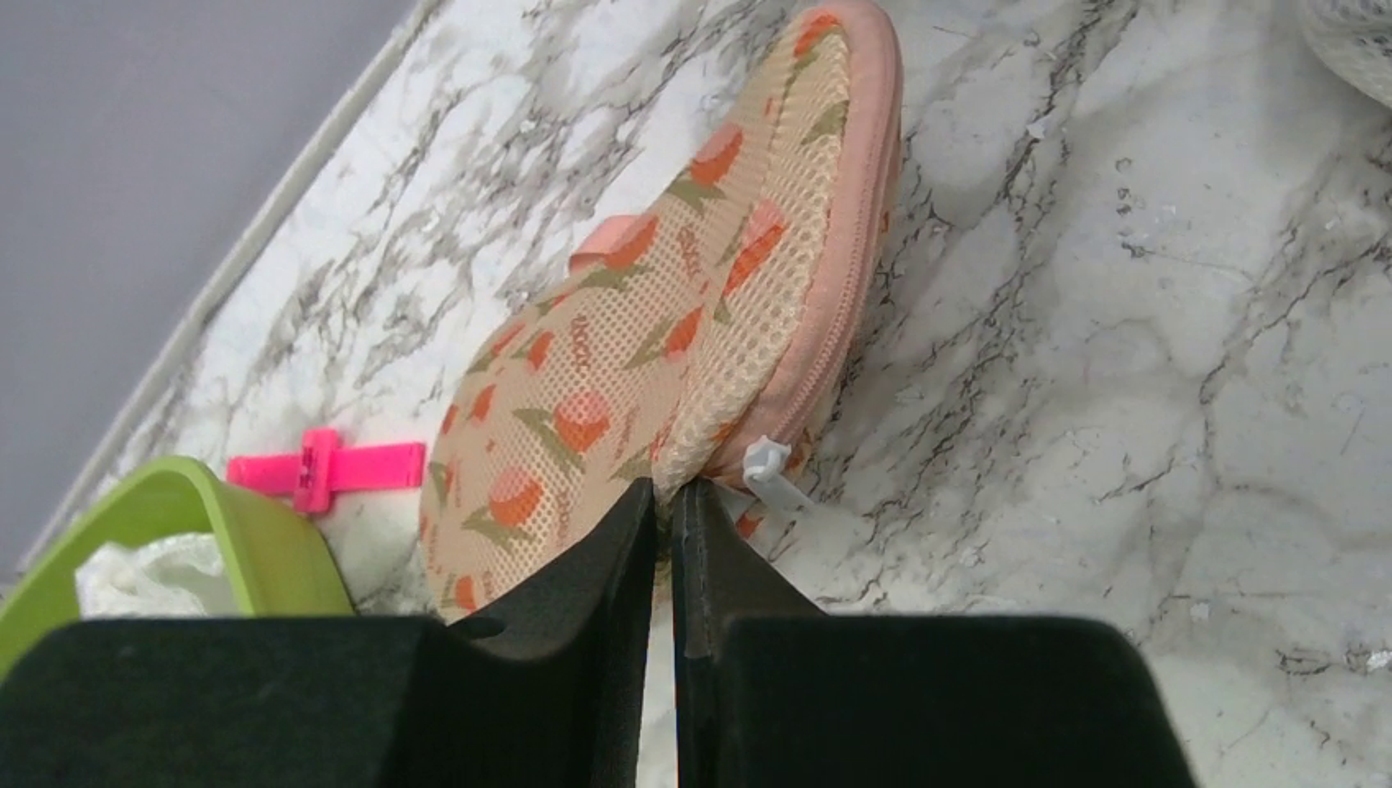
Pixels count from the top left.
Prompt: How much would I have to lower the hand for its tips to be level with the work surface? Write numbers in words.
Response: sixteen centimetres

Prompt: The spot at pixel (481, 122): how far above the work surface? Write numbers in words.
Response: zero centimetres

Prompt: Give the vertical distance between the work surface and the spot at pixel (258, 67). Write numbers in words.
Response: five centimetres

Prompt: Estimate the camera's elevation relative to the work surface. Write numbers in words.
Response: twenty-nine centimetres

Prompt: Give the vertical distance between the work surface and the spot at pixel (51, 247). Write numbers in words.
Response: nine centimetres

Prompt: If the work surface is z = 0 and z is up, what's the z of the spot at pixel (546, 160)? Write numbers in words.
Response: zero centimetres

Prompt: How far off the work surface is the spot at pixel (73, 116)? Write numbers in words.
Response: eleven centimetres

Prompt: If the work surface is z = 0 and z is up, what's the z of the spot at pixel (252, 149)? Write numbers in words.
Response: two centimetres

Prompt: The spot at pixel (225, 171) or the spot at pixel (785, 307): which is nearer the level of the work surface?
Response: the spot at pixel (225, 171)

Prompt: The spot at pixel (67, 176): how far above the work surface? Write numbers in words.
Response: ten centimetres

